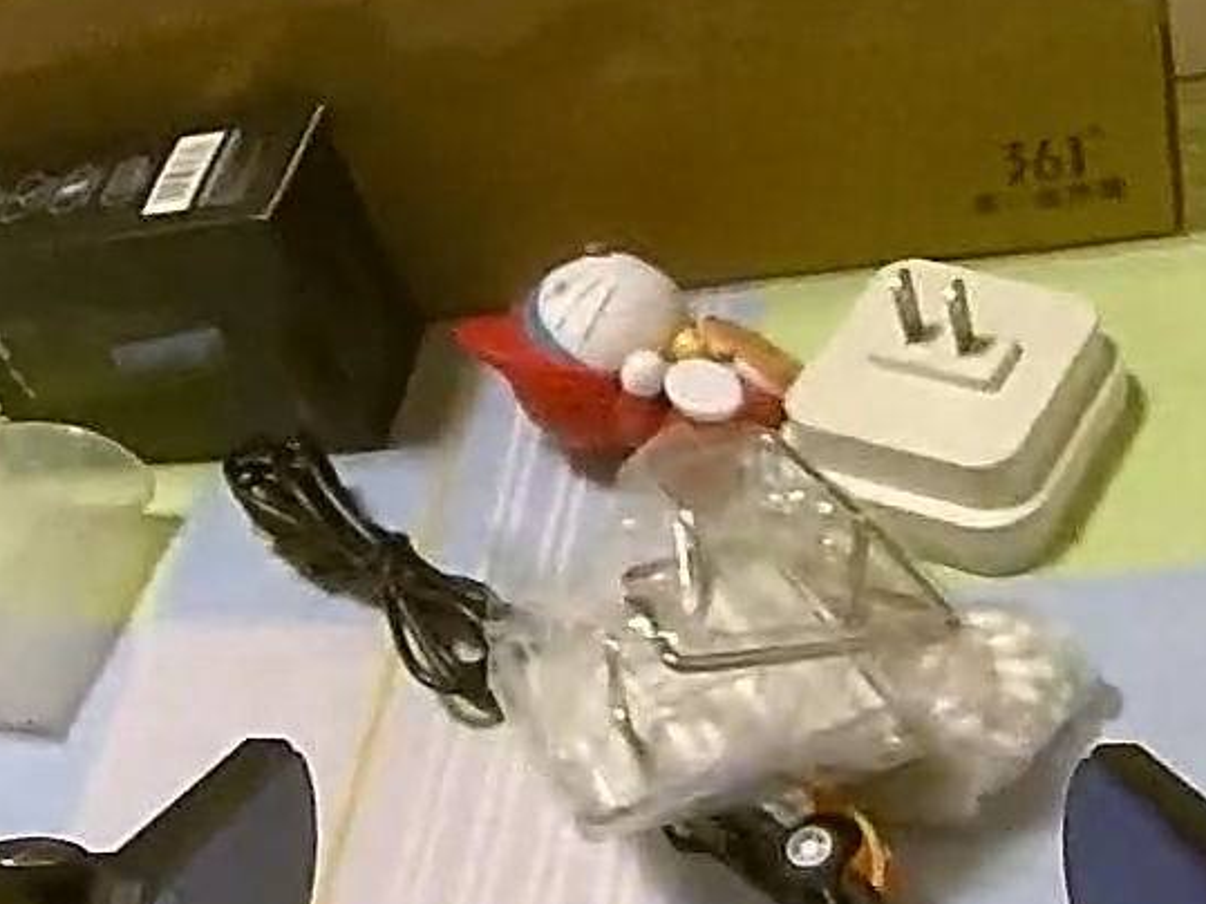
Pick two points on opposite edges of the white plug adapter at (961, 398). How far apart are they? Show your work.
Physical span: about 6.6 cm
Edge pixels: (849, 312), (1088, 494)
Apparent span = sqrt((1088 - 849)^2 + (494 - 312)^2) = 300 px
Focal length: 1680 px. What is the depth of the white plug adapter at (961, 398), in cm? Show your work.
Distance from the camera = focal length * physical span / apparent span = 1680 * 6.6 / 300 = 37.0 cm
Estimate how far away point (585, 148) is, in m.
0.400
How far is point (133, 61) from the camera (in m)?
0.392
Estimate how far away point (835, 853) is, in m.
0.270
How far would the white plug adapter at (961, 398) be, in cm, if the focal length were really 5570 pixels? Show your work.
Distance from the camera = focal length * physical span / apparent span = 5570 * 6.6 / 300 = 122.5 cm
